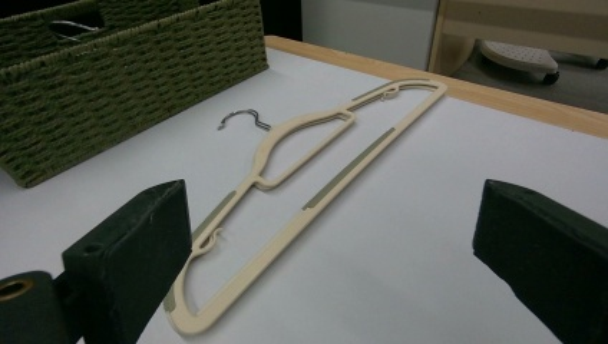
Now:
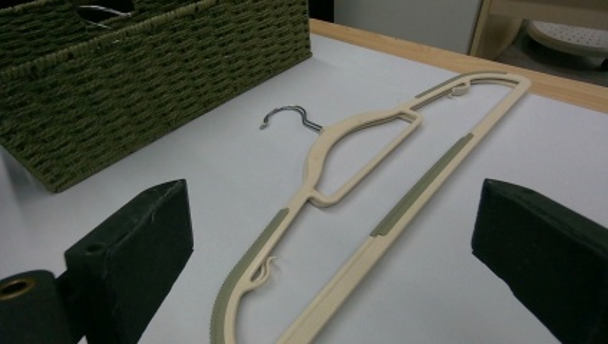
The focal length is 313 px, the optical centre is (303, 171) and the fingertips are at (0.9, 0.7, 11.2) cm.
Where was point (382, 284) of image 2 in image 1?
[307, 245]
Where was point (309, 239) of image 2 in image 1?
[252, 214]
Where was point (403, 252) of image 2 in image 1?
[327, 221]
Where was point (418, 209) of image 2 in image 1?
[343, 188]
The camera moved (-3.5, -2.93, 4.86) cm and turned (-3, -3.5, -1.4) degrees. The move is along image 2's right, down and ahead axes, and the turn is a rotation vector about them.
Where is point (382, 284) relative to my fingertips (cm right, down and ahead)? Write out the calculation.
Same point in image 1: (307, 245)
Lens distortion: small
Without the rotation = (307, 245) rotated by (3, 3.5, 1.4) degrees = (324, 228)
Shift in x = 324 - 382 = -58 px
Pixels from centre = 324 - 303 = 21 px
Depth = (focal length * move right - pixels from centre * move ahead) / shift = (313 * (-3.5) - 21 * 4.86) / (-58) = (-1095.5 - 102.06) / (-58) = -1197.56 / (-58) = 20.6 cm
Right of the camera = (x - centre x) * depth / focal length = (382 - 303) * 20.6 / 313 = 5.2 cm
Down from the camera = (y - centre y) * depth / focal length = (284 - 171) * 20.6 / 313 = 7.4 cm
Offset = (right, down, depth) - fingertips = (5.2, 7.4, 20.6) - (0.9, 0.7, 11.2) = (4.3, 6.7, 9.4) cm
Between the fingers? no
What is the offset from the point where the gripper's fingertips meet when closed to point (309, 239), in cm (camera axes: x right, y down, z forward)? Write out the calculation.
Same point in image 1: (252, 214)
Lens distortion: small
Without the rotation = (252, 214) rotated by (3, 3.5, 1.4) degrees = (271, 196)
Shift in y = 196 - 239 = -43 px
Pixels from centre = 196 - 171 = 25 px
Depth = (focal length * move down - pixels from centre * move ahead) / shift = (313 * (-2.93) - 25 * 4.86) / (-43) = (-917.09 - 121.5) / (-43) = -1038.59 / (-43) = 24.2 cm
Right of the camera = (x - centre x) * depth / focal length = (309 - 303) * 24.2 / 313 = 0.5 cm
Down from the camera = (y - centre y) * depth / focal length = (239 - 171) * 24.2 / 313 = 5.3 cm
Offset = (right, down, depth) - fingertips = (0.5, 5.3, 24.2) - (0.9, 0.7, 11.2) = (-0.4, 4.6, 13.0) cm
Between the fingers? no
